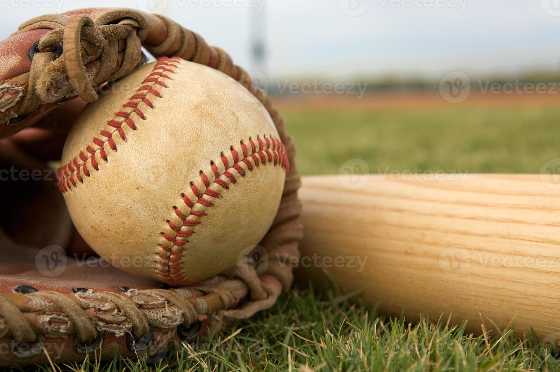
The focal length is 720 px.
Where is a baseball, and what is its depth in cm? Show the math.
Pixel: (173, 172)
Opposite edges: (74, 221), (273, 123)
Span in the image = √((273 − 74)² + (221 − 123)²) = 222 px
Real span ≈ 7.2 cm
Depth = focal length × real span ÷ span in the image = 720 × 7.2 ÷ 222 = 23.4 cm
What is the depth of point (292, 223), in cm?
29.3
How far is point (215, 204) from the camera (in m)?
0.23
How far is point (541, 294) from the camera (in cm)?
24.3
